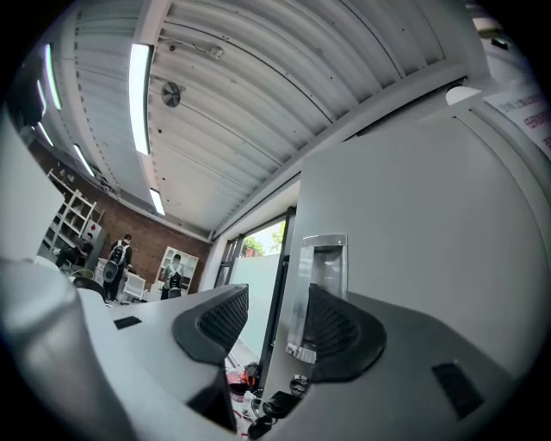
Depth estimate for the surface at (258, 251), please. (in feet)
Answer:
6.7 feet
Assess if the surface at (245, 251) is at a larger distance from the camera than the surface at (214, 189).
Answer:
yes
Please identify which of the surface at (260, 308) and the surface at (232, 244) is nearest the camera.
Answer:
the surface at (260, 308)
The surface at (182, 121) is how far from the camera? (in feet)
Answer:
3.4 feet
